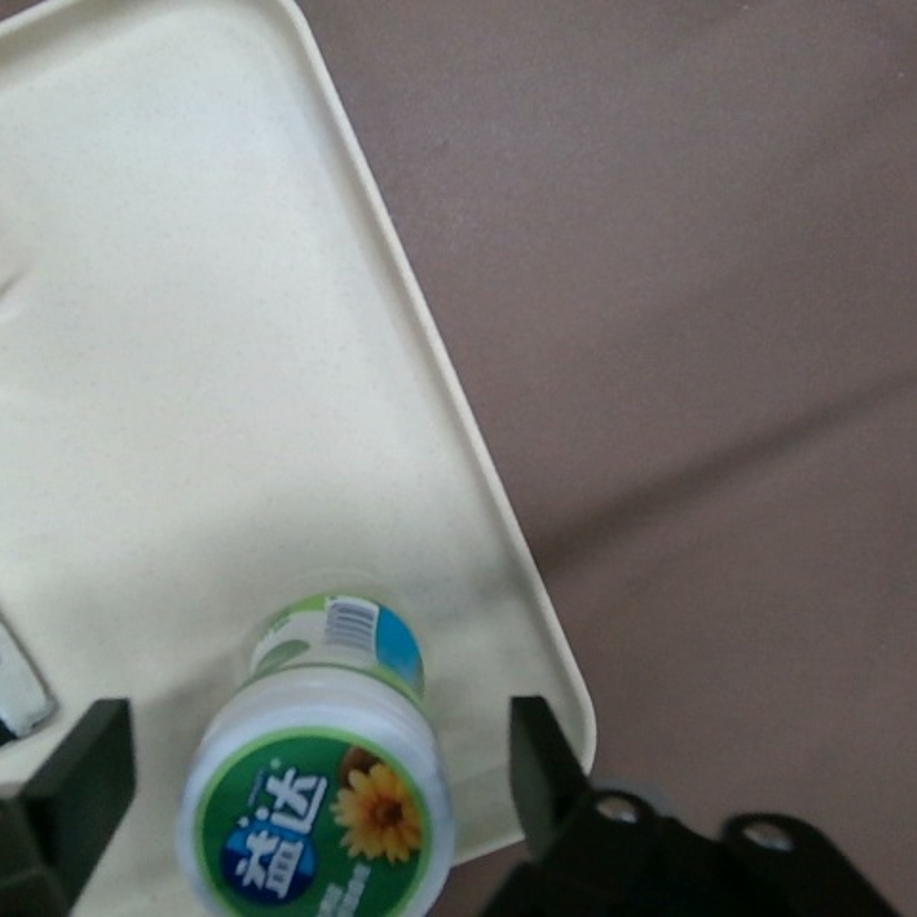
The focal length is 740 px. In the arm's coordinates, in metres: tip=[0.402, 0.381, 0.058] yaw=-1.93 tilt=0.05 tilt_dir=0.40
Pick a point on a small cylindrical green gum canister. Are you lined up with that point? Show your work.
Small cylindrical green gum canister: at (319, 774)
Where the gripper would land: (327, 712)
Offset right in the image ≈ 0.000 m
Offset up in the image ≈ -0.005 m
Image right, in the arm's axes = (cos(yaw), sin(yaw)) = (cos(-1.93), sin(-1.93)) = (-0.352, -0.936)
Image up, in the arm's axes = (-sin(yaw), cos(yaw)) = (0.936, -0.352)
Move = offset right * image right + offset up * image up = 0.000 * (-0.352, -0.936) + (-0.005) * (0.936, -0.352) = (-0.005, 0.002) m
Goal = tip + move = (0.402, 0.381) + (-0.005, 0.002) = (0.397, 0.383) m
Length of the move = sqrt((-0.005)^2 + 0.002^2) = 0.005 m
Lined up (within 0.02 m)? 0.005 < 0.02, so yes
